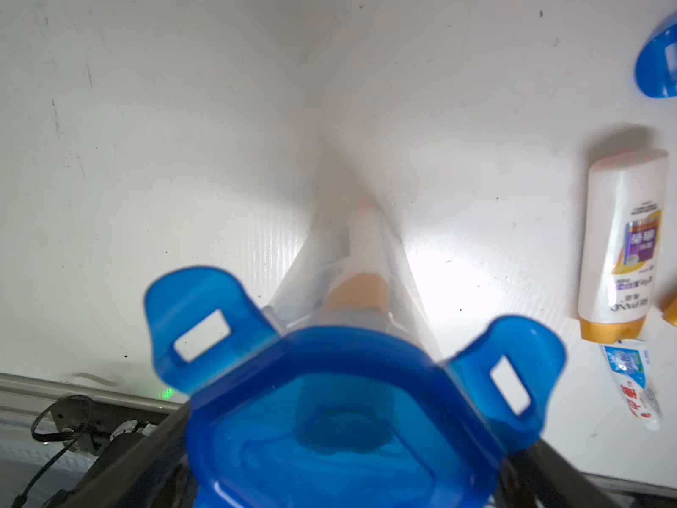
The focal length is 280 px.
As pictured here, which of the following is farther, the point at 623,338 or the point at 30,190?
the point at 30,190

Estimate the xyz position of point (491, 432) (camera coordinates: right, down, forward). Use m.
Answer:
(0.036, 0.039, 0.066)

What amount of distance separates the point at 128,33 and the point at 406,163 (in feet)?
0.59

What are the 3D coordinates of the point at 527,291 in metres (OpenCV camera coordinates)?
(0.141, 0.026, 0.208)

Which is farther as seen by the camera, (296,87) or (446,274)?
(446,274)

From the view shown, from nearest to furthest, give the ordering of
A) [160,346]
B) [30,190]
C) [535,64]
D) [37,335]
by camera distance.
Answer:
1. [160,346]
2. [535,64]
3. [30,190]
4. [37,335]

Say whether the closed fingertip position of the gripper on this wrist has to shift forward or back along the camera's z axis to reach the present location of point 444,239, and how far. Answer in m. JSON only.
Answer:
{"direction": "forward", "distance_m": 0.103}

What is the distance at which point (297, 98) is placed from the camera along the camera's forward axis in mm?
174

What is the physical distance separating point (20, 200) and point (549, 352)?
33.4 centimetres

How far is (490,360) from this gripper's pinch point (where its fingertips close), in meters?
0.05

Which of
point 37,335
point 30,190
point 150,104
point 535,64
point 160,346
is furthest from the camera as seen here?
point 37,335

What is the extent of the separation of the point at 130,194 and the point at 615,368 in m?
0.39

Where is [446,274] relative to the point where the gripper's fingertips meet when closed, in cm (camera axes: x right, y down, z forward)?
(7.8, -3.6, 11.3)

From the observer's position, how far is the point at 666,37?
14.2 cm

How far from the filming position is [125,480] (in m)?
0.06

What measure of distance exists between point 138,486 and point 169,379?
0.073ft

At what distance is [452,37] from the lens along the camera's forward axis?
6.06 inches

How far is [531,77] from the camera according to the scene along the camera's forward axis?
0.515 feet

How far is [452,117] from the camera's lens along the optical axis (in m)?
0.17

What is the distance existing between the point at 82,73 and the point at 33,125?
2.14 inches

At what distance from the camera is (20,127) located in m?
0.20

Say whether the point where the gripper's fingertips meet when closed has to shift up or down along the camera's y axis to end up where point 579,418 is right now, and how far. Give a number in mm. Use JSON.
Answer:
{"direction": "down", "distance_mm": 89}

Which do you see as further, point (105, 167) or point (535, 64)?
point (105, 167)

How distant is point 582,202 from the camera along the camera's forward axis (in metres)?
0.18

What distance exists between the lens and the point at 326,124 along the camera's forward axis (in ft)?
0.58

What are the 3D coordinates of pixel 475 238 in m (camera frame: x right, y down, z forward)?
(0.096, -0.010, 0.196)

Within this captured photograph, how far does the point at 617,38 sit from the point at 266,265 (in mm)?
245
